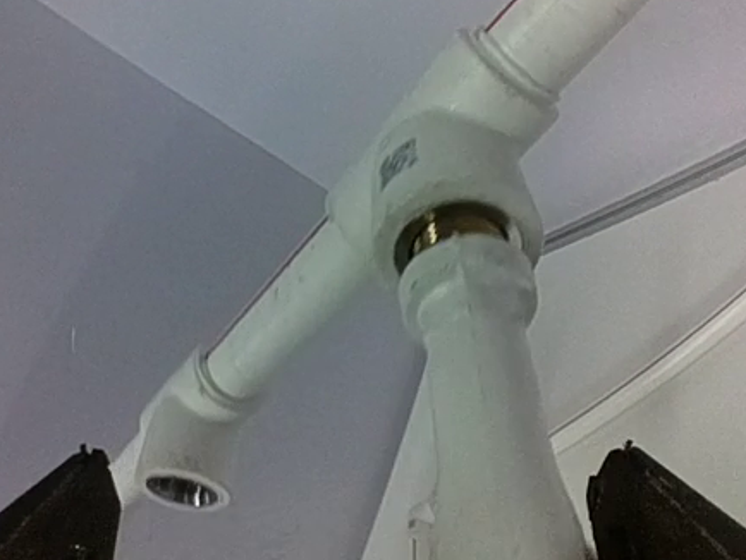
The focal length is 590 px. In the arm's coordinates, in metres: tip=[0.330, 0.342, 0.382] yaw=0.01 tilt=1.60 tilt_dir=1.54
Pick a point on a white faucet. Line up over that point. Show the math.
White faucet: pixel (490, 418)
Where the gripper would land: right of the image
Offset right in the image ≈ 0.029 m (measured in the arm's xy plane; from this camera angle, the point appears left of the landing spot)
Offset up in the image ≈ -0.005 m
Image right, in the arm's axes = (cos(yaw), sin(yaw)) = (cos(0.01), sin(0.01)) = (1.000, 0.010)
Image up, in the arm's axes = (-sin(yaw), cos(yaw)) = (-0.010, 1.000)
Move = offset right · image right + offset up · image up = 0.029 · (1.000, 0.010) + (-0.005) · (-0.010, 1.000) = (0.029, -0.005) m
Target = tip + move = (0.330, 0.342) + (0.029, -0.005) = (0.359, 0.337) m
Distance to move = √(0.029² + (-0.005)²) = 0.029 m
Lined up to begin with (within 0.02 m)? 0.029 ≥ 0.02, so no
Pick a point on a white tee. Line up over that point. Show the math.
White tee: pixel (435, 160)
Where the gripper would land: right of the image
Offset right in the image ≈ 0.042 m (measured in the arm's xy plane; from this camera angle, the point appears left of the landing spot)
Offset up in the image ≈ 0.050 m
Image right, in the arm's axes = (cos(yaw), sin(yaw)) = (cos(0.01), sin(0.01)) = (1.000, 0.010)
Image up, in the arm's axes = (-sin(yaw), cos(yaw)) = (-0.010, 1.000)
Move = offset right · image right + offset up · image up = 0.042 · (1.000, 0.010) + 0.050 · (-0.010, 1.000) = (0.042, 0.050) m
Target = tip + move = (0.330, 0.342) + (0.042, 0.050) = (0.372, 0.392) m
Distance to move = √(0.042² + 0.050²) = 0.065 m
Lined up to begin with (within 0.02 m)? 0.065 ≥ 0.02, so no
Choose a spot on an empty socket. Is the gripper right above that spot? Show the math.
Empty socket: pixel (183, 486)
Where the gripper would land: right of the image
Offset right in the image ≈ -0.121 m
Offset up in the image ≈ 0.076 m
Image right, in the arm's axes = (cos(yaw), sin(yaw)) = (cos(0.01), sin(0.01)) = (1.000, 0.010)
Image up, in the arm's axes = (-sin(yaw), cos(yaw)) = (-0.010, 1.000)
Move = offset right · image right + offset up · image up = -0.121 · (1.000, 0.010) + 0.076 · (-0.010, 1.000) = (-0.122, 0.075) m
Target = tip + move = (0.330, 0.342) + (-0.122, 0.075) = (0.208, 0.417) m
Distance to move = √((-0.122)² + 0.075²) = 0.143 m
Lined up (within 0.02 m)? 0.143 ≥ 0.02, so no
